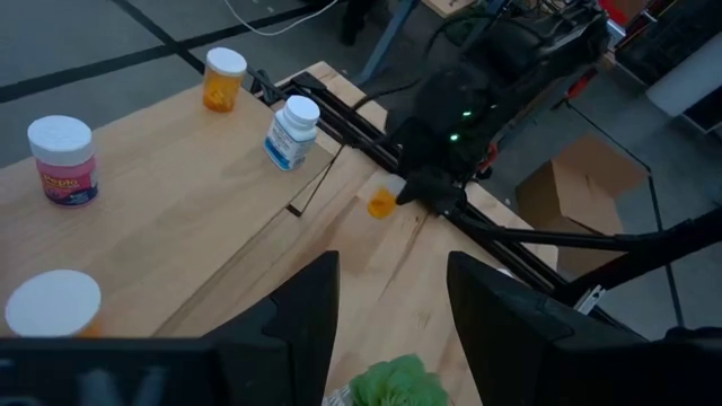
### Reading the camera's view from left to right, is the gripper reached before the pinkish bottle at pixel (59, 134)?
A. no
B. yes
A

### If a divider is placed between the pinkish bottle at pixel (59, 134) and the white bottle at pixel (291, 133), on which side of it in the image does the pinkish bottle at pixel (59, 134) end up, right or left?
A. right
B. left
B

